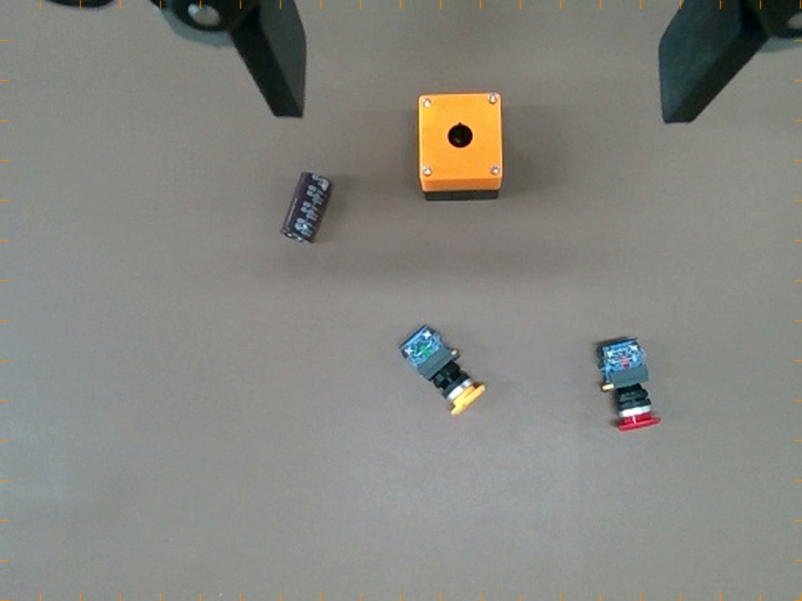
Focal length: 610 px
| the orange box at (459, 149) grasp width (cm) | 7.4 |
